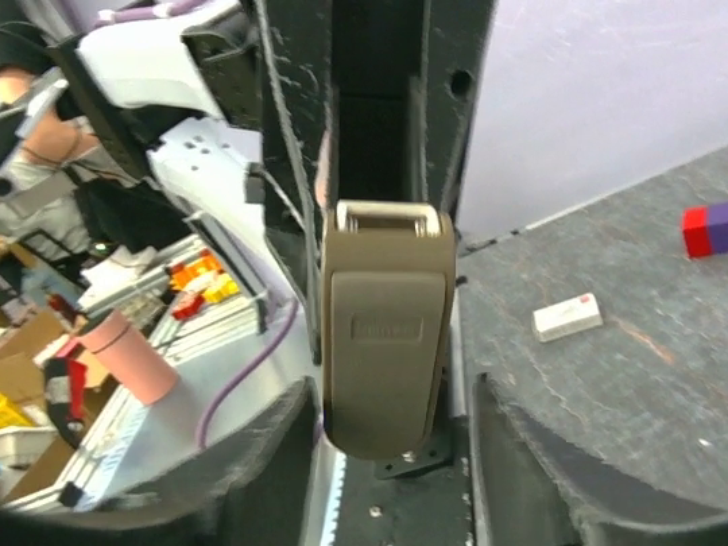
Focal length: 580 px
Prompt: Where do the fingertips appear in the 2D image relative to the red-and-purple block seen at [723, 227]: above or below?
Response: Below.

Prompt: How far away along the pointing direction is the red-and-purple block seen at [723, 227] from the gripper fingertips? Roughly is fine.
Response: Roughly 288 mm.

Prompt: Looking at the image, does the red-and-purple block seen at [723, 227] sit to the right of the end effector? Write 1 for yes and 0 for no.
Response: 1

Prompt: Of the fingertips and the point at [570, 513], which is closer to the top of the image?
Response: The fingertips.

